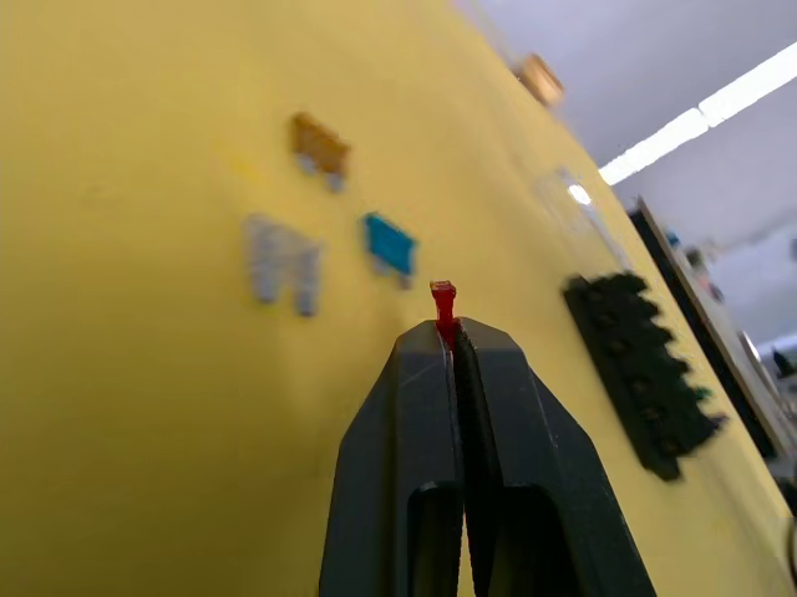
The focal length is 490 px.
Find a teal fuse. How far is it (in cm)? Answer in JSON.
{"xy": [389, 246], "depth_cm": 15.9}
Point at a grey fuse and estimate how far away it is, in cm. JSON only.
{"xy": [283, 260], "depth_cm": 11.9}
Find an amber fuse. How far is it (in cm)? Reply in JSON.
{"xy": [320, 146], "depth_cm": 15.8}
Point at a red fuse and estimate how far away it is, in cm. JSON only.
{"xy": [442, 300], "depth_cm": 10.4}
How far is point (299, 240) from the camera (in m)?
0.128
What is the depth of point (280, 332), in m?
0.108
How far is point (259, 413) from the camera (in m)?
0.093
